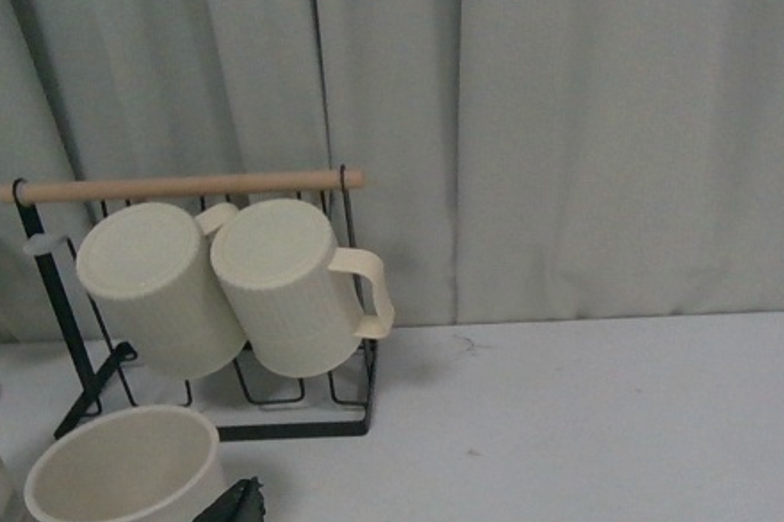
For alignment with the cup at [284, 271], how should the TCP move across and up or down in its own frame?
left: 4.6 inches / down: 4.4 inches

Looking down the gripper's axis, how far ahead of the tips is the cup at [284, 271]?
about 11.8 inches

